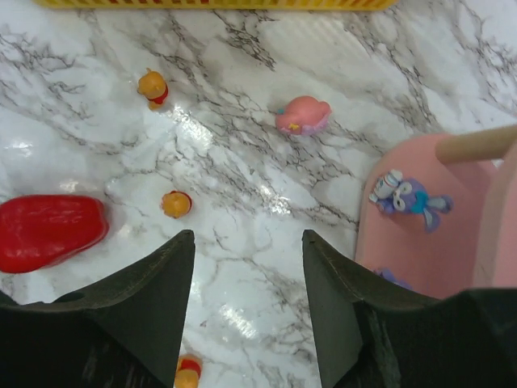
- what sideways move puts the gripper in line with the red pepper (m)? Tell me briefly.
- Close to 0.185 m to the left.
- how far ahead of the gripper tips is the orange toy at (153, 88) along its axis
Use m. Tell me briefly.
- About 0.193 m, forward only.
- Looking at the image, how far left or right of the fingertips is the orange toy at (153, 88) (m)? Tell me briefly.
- 0.095 m to the left to line up with the orange toy at (153, 88).
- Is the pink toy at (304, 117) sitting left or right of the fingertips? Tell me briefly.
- Right!
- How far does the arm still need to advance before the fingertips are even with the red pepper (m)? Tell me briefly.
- 0.077 m or so.
